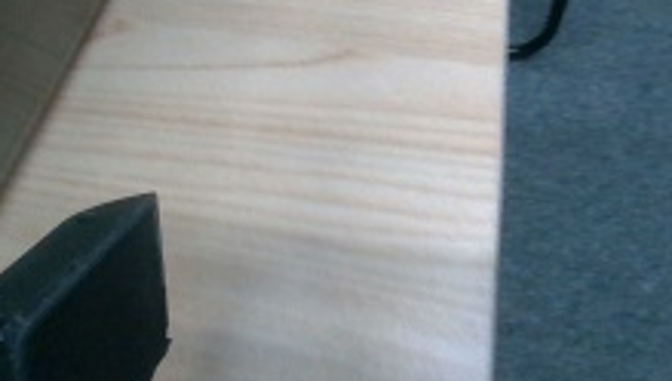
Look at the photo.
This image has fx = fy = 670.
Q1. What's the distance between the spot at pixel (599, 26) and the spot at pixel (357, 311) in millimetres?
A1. Approx. 1104 mm

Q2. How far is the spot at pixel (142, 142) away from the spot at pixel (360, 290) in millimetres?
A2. Approx. 67 mm

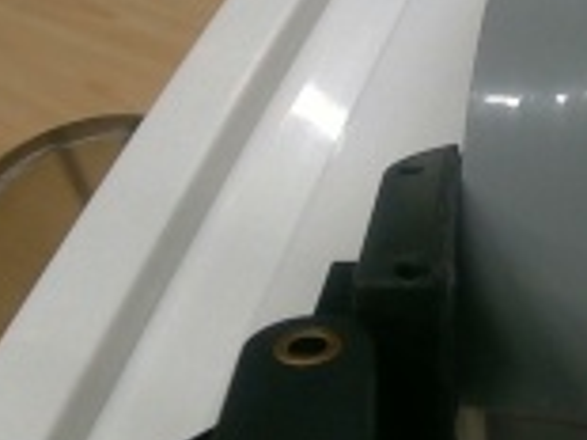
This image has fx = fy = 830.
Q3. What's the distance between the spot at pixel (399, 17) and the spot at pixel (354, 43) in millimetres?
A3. Approx. 12 mm

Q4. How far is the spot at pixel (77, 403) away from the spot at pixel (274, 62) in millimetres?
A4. Approx. 80 mm

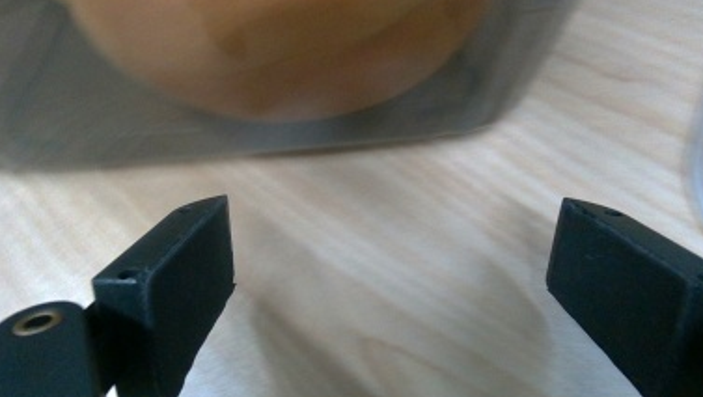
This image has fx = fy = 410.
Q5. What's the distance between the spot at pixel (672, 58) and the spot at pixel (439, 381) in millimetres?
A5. Approx. 145 mm

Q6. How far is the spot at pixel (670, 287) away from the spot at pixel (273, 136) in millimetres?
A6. Approx. 114 mm

